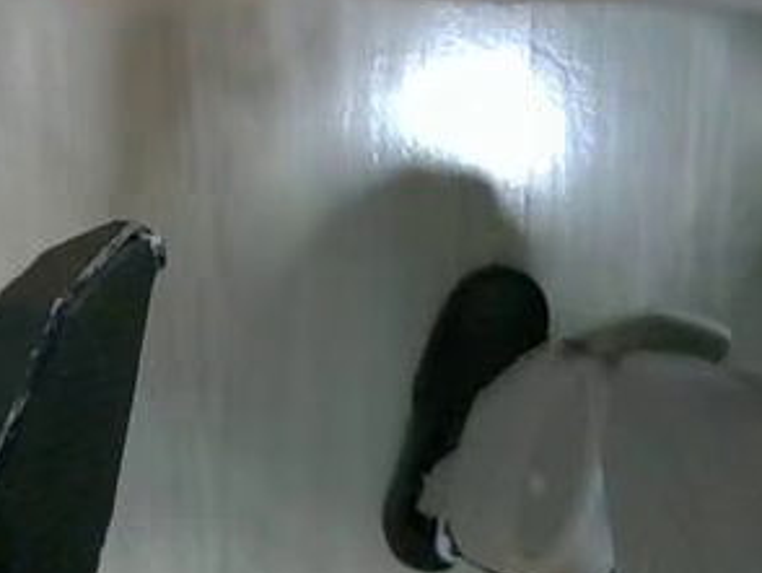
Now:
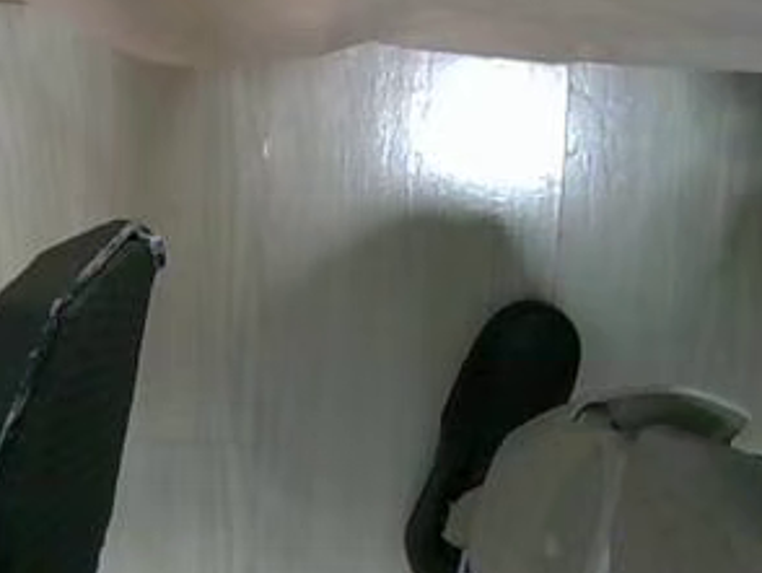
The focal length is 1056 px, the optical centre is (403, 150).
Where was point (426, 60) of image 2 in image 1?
[387, 24]
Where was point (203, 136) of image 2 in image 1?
[161, 107]
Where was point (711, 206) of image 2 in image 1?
[683, 164]
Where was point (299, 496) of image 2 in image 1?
[271, 475]
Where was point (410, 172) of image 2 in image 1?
[375, 135]
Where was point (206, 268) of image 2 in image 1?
[168, 243]
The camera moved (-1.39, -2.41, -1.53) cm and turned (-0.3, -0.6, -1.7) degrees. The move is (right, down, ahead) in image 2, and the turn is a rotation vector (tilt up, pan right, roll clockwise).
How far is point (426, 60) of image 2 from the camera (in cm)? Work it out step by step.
Match in image 1: (387, 24)
Lens distortion: small
Corrected for the turn = (387, 24) rotated by (0.3, 0.6, 1.7) degrees = (402, 18)
Disparity in y = 18 - 60 = -42 px
Pixels from centre = 18 - 150 = -132 px
Depth = (focal length * move down - pixels from centre * move ahead) / disparity = (1056 * (-2.41) - (-132) * (-1.53)) / (-42) = (-2544.96 - 201.96) / (-42) = -2746.92 / (-42) = 65.4 cm
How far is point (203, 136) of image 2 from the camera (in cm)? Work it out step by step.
Match in image 1: (161, 107)
Lens distortion: small
Corrected for the turn = (161, 107) rotated by (0.3, 0.6, 1.7) degrees = (174, 95)
Disparity in y = 95 - 136 = -41 px
Pixels from centre = 95 - 150 = -55 px
Depth = (focal length * move down - pixels from centre * move ahead) / disparity = (1056 * (-2.41) - (-55) * (-1.53)) / (-41) = (-2544.96 - 84.15) / (-41) = -2629.11 / (-41) = 64.1 cm
